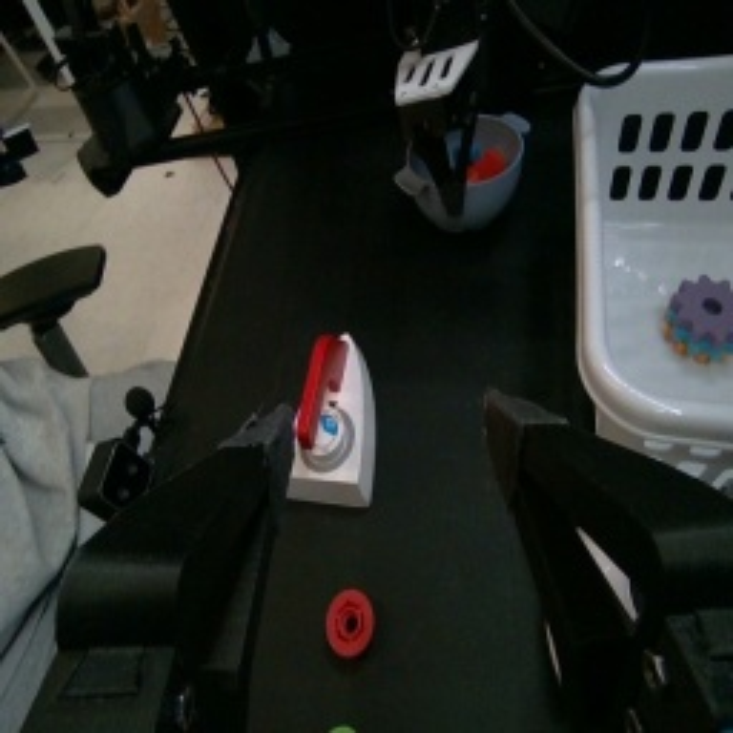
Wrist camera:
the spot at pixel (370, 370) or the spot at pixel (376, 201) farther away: the spot at pixel (376, 201)
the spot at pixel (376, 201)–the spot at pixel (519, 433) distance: 46.0cm
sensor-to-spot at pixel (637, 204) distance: 44.2cm
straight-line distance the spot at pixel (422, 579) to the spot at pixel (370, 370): 15.4cm
